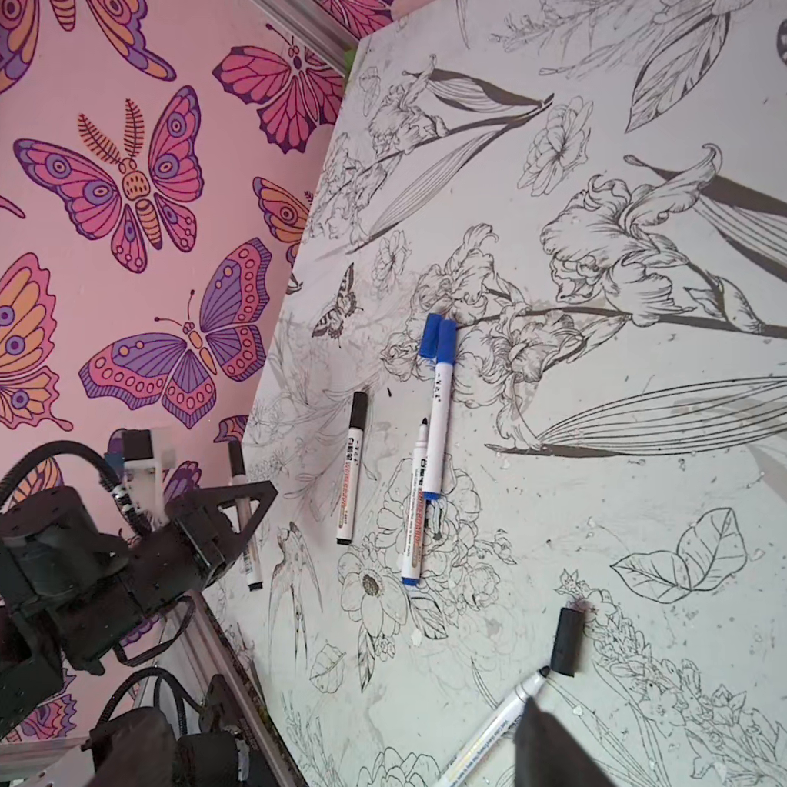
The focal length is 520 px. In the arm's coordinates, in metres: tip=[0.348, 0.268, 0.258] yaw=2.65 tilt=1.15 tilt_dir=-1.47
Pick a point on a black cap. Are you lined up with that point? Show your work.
Black cap: at (574, 620)
Where the gripper would land, going straight down: (760, 701)
Error right in the picture ≈ -0.078 m
Error up in the picture ≈ 0.039 m
Picture right, in the arm's axes = (cos(yaw), sin(yaw)) = (cos(2.65), sin(2.65)) = (-0.882, 0.472)
Picture up, in the arm's axes = (-sin(yaw), cos(yaw)) = (-0.472, -0.882)
Move = error right × picture right + error up × picture up = -0.078 × (-0.882, 0.472) + 0.039 × (-0.472, -0.882) = (0.050, -0.071) m
Goal = tip + move = (0.348, 0.268) + (0.050, -0.071) = (0.398, 0.197) m
Length of the move = √(0.050² + (-0.071)²) = 0.087 m
Lined up (within 0.02 m)? 0.087 ≥ 0.02, so no
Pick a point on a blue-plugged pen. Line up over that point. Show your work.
Blue-plugged pen: at (445, 325)
Where the gripper would land, going straight down: (760, 701)
Error right in the picture ≈ -0.141 m
Error up in the picture ≈ 0.260 m
Picture right, in the arm's axes = (cos(yaw), sin(yaw)) = (cos(2.65), sin(2.65)) = (-0.882, 0.472)
Picture up, in the arm's axes = (-sin(yaw), cos(yaw)) = (-0.472, -0.882)
Move = error right × picture right + error up × picture up = -0.141 × (-0.882, 0.472) + 0.260 × (-0.472, -0.882) = (0.002, -0.296) m
Goal = tip + move = (0.348, 0.268) + (0.002, -0.296) = (0.350, -0.028) m
Length of the move = √(0.002² + (-0.296)²) = 0.296 m
Lined up before the move (within 0.02 m)? 0.296 ≥ 0.02, so no
